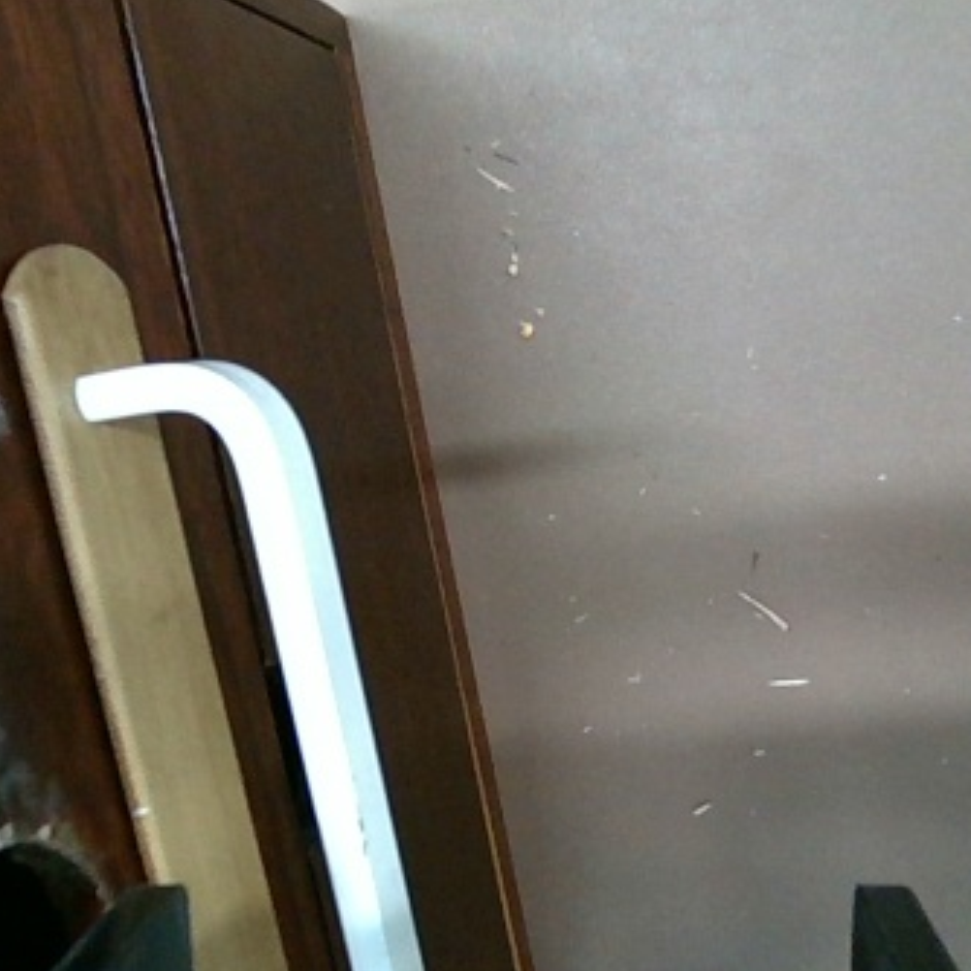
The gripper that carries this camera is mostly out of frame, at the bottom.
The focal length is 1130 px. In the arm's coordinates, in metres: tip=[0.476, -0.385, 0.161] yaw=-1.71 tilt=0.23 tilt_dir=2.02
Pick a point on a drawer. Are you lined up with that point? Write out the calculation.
Drawer: at (280, 550)
Going straight down, the gripper lands at: (671, 592)
Offset right in the picture ≈ -0.039 m
Offset up in the picture ≈ 0.053 m
Picture right, in the arm's axes = (cos(yaw), sin(yaw)) = (cos(-1.71), sin(-1.71)) = (-0.139, -0.990)
Picture up, in the arm's axes = (-sin(yaw), cos(yaw)) = (0.990, -0.139)
Move = offset right × picture right + offset up × picture up = -0.039 × (-0.139, -0.990) + 0.053 × (0.990, -0.139) = (0.058, 0.031) m
Goal = tip + move = (0.476, -0.385) + (0.058, 0.031) = (0.534, -0.354) m
Length of the move = √(0.058² + 0.031²) = 0.066 m
Lined up (within 0.02 m)? 0.066 ≥ 0.02, so no
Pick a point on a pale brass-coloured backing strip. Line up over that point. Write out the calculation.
Pale brass-coloured backing strip: at (135, 667)
Going straight down, the gripper lands at: (671, 592)
Offset right in the picture ≈ -0.059 m
Offset up in the picture ≈ 0.037 m, ignoring height (the point only appears below the landing spot because of the viewpoint)
Picture right, in the arm's axes = (cos(yaw), sin(yaw)) = (cos(-1.71), sin(-1.71)) = (-0.139, -0.990)
Picture up, in the arm's axes = (-sin(yaw), cos(yaw)) = (0.990, -0.139)
Move = offset right × picture right + offset up × picture up = -0.059 × (-0.139, -0.990) + 0.037 × (0.990, -0.139) = (0.045, 0.053) m
Goal = tip + move = (0.476, -0.385) + (0.045, 0.053) = (0.521, -0.332) m
Length of the move = √(0.045² + 0.053²) = 0.070 m
Already lined up (within 0.02 m)? 0.070 ≥ 0.02, so no
